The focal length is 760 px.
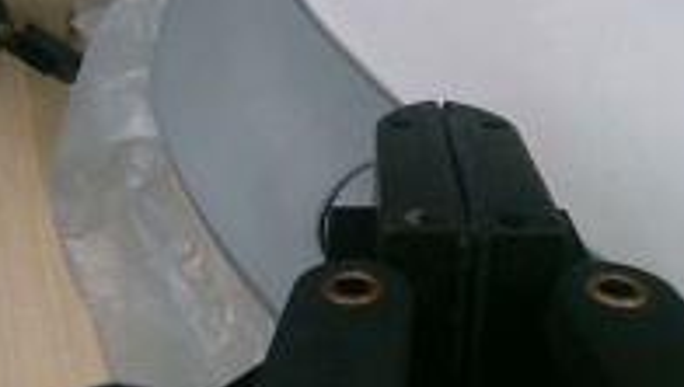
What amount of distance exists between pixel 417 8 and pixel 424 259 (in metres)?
0.076

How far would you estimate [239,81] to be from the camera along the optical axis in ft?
0.419

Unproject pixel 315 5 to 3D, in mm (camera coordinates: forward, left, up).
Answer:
(137, 5, 35)

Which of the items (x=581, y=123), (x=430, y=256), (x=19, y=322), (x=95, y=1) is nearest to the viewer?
(x=430, y=256)

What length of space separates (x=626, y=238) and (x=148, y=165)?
0.079 metres

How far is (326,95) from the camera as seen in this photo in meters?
0.110

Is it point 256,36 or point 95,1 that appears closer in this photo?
point 256,36

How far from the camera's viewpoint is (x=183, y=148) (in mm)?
127

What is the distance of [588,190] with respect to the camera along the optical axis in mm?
118

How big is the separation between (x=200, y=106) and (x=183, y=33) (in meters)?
0.017

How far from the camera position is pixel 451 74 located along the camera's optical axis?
13.0cm

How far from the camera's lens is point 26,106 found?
0.431m

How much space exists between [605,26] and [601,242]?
0.179 feet

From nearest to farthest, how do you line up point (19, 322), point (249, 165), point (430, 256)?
point (430, 256), point (249, 165), point (19, 322)

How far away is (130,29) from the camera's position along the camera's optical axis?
0.468ft

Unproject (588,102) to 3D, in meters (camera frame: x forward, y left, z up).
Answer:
(0.127, -0.042, 0.016)

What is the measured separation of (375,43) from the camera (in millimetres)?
132

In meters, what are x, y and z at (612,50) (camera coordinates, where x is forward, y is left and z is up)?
(0.133, -0.049, 0.026)

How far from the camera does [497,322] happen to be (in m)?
0.075

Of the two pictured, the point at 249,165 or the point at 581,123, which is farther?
the point at 581,123

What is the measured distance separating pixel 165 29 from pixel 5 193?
301mm

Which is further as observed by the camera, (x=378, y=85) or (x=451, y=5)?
(x=451, y=5)

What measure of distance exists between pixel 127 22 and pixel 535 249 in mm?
101
